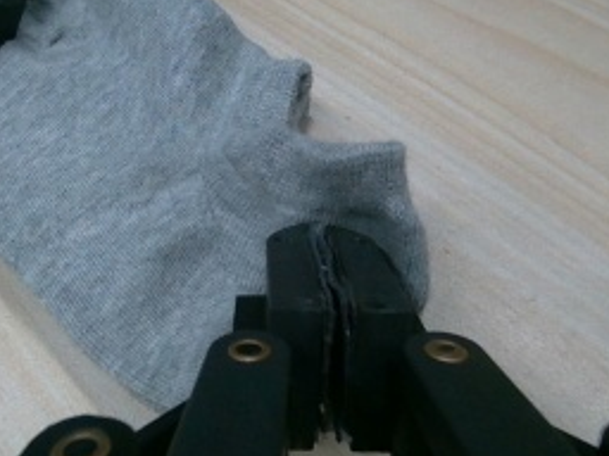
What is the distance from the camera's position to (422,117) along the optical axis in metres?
0.140

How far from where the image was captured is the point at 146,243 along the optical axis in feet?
0.345

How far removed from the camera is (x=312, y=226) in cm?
10.0

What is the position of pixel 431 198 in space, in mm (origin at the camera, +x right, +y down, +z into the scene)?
(31, -7, 129)

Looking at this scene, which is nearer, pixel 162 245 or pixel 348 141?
pixel 162 245

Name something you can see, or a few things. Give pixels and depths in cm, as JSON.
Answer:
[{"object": "sock", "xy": [124, 176], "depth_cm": 12.0}]

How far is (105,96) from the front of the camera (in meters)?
0.136

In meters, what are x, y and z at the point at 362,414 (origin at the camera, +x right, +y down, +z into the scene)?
(0.008, 0.027, 0.074)

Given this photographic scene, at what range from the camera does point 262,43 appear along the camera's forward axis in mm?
155

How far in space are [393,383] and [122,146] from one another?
0.290ft

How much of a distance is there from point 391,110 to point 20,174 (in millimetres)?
97

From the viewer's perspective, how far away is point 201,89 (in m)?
0.129

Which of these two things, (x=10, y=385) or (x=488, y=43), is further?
(x=488, y=43)

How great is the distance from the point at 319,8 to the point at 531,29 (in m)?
0.061

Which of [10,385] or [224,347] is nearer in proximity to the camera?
[224,347]

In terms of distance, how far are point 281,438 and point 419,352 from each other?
0.079 feet

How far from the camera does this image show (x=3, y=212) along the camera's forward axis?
5.02 inches

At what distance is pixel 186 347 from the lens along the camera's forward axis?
9.4 cm
